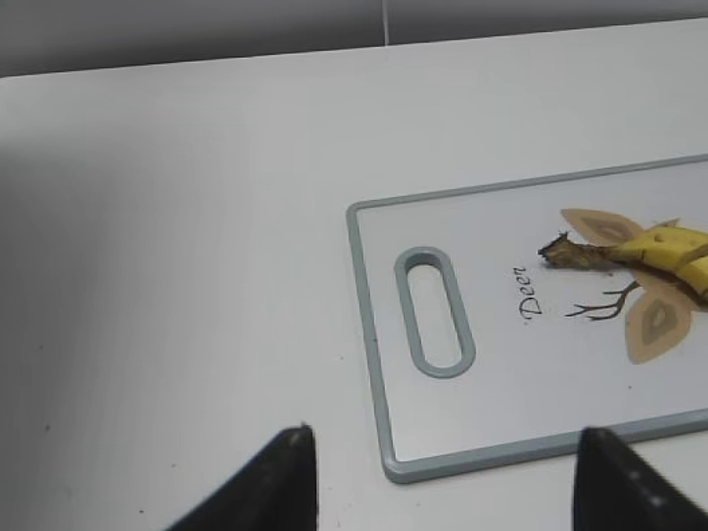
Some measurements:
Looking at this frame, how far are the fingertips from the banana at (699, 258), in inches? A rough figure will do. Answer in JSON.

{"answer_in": 14}

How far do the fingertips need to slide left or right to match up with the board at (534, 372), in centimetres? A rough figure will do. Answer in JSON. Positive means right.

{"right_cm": 6}

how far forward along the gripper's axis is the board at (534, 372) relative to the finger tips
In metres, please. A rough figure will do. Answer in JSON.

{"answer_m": 0.26}

